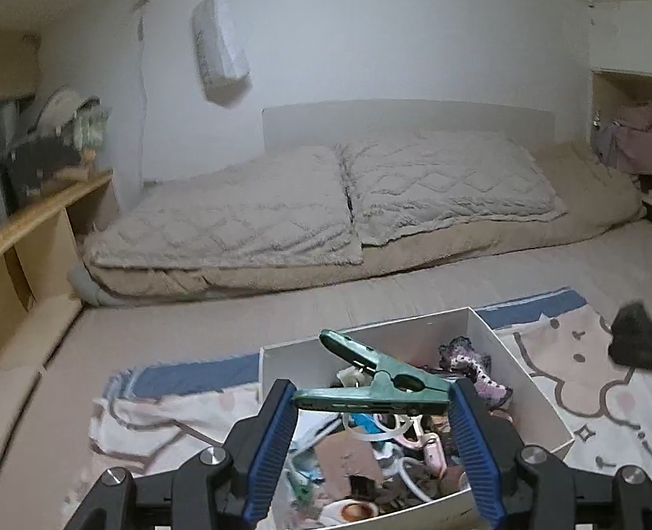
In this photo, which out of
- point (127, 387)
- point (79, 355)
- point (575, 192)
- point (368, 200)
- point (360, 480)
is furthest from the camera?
point (575, 192)

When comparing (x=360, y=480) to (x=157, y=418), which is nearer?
(x=360, y=480)

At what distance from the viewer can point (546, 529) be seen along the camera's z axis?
3.9cm

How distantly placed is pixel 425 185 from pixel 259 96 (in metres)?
0.601

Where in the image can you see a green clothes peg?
(373, 385)

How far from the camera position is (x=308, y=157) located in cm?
101.1

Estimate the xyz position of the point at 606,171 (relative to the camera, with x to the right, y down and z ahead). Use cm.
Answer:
(108.1, -40.5, 103.1)

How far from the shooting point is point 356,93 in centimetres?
107.1

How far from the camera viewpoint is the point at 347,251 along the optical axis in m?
0.847

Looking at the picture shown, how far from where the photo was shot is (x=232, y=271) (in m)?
0.818

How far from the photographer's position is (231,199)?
90.2 cm

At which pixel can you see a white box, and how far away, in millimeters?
[522,375], 352 millimeters

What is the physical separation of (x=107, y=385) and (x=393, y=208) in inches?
30.10

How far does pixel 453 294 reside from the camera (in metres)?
0.748

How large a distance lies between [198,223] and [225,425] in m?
0.540

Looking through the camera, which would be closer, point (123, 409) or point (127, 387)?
point (123, 409)

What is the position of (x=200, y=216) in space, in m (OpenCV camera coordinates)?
(-0.323, -0.127, 0.860)

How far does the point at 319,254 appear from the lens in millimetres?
844

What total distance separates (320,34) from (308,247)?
2.353 feet
